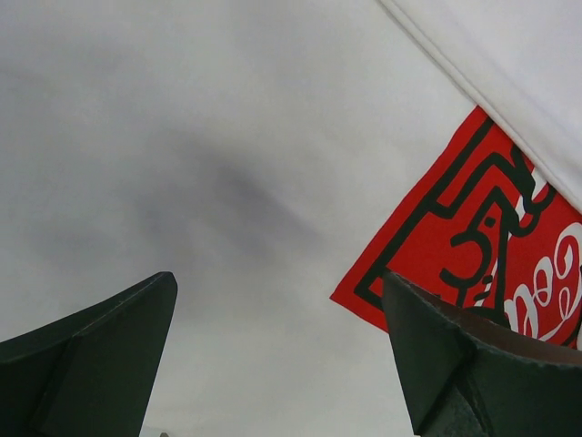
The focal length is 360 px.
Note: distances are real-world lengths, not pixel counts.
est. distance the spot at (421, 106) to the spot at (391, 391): 189 millimeters
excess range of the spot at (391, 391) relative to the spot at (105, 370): 154 millimeters
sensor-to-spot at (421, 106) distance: 188 millimeters
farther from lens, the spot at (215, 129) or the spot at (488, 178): the spot at (488, 178)
